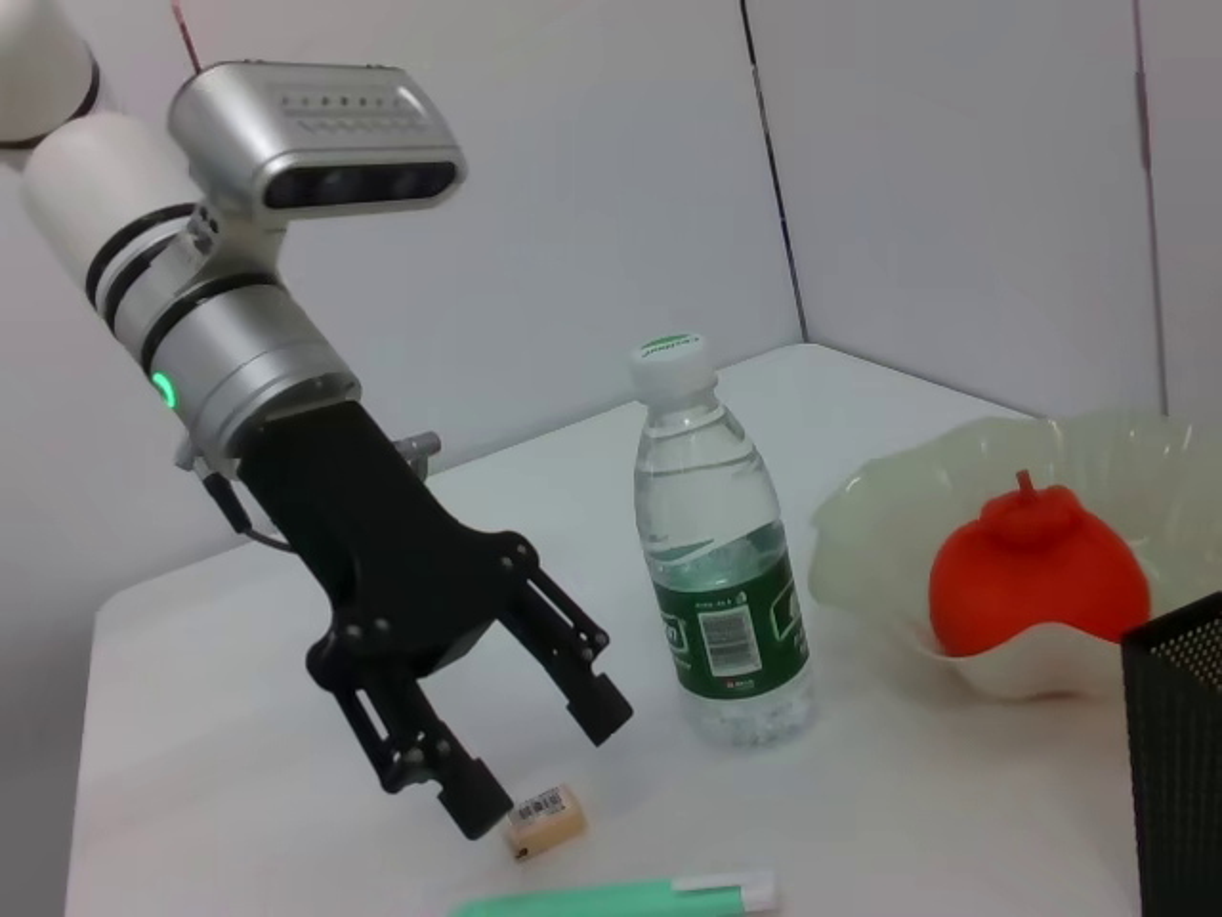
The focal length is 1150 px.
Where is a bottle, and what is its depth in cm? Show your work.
Location: (716, 554)
Endpoints: (666, 336), (760, 744)
Span in pixels = sqrt((760 - 666)^2 + (744 - 336)^2) = 419 px
Physical span: about 18.0 cm
Distance = focal length * physical span / span in pixels = 1150 * 18.0 / 419 = 49.4 cm
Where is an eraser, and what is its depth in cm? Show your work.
Location: (539, 820)
Endpoints: (507, 839), (579, 804)
Span in pixels = sqrt((579 - 507)^2 + (839 - 804)^2) = 80 px
Physical span: about 3.2 cm
Distance = focal length * physical span / span in pixels = 1150 * 3.2 / 80 = 46.0 cm
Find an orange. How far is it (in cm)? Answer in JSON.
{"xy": [1041, 562], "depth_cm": 47.6}
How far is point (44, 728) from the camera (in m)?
0.872
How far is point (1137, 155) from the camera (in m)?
0.580
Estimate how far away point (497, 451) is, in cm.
92.9
